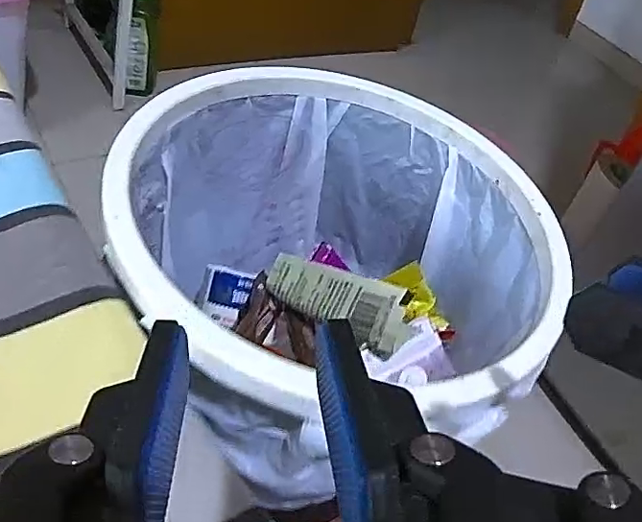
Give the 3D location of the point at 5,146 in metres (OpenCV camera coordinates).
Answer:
(-0.156, -0.054, 0.258)

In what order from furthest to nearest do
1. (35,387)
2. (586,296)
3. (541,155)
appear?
1. (541,155)
2. (35,387)
3. (586,296)

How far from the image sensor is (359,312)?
11.27 inches

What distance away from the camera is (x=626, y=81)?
2.183 meters

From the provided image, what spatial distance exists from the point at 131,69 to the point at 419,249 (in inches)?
36.42

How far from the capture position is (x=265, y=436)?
224 millimetres

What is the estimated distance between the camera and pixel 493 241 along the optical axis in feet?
1.155

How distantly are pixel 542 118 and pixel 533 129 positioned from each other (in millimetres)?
97

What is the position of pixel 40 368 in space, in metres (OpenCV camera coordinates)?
(-0.097, 0.040, 0.189)

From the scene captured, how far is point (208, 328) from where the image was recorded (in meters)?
0.213

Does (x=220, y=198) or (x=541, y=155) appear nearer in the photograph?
(x=220, y=198)

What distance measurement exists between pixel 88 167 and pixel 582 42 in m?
2.209

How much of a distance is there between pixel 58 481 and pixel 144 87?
1.206 m

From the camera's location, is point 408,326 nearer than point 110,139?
Yes

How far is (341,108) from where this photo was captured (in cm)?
38.0

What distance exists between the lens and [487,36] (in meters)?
2.023

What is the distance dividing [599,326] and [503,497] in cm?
8.0

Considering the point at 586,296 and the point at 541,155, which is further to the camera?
the point at 541,155

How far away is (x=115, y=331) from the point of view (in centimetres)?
20.9

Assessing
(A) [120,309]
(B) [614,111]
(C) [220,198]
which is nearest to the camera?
(A) [120,309]

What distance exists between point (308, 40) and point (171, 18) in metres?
0.405

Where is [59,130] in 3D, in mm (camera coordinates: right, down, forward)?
(-507, -246, 1049)

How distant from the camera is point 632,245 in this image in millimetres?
729
